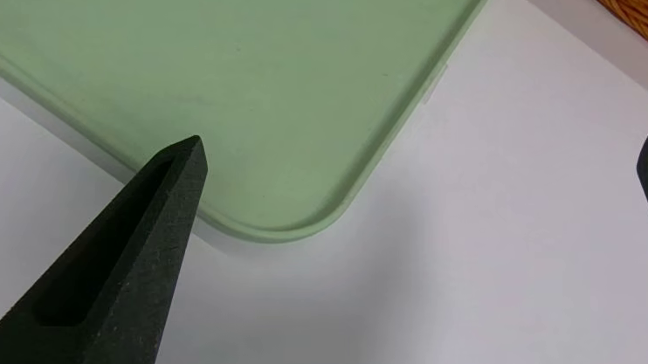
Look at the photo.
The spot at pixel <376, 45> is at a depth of 26 cm.
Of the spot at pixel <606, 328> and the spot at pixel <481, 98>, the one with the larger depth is the spot at pixel <481, 98>.
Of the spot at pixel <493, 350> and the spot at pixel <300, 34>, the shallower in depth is the spot at pixel <493, 350>.
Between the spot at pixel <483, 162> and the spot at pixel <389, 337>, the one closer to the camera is the spot at pixel <389, 337>.
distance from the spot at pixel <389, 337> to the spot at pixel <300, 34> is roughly 14 cm
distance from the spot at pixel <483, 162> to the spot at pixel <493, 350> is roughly 8 cm
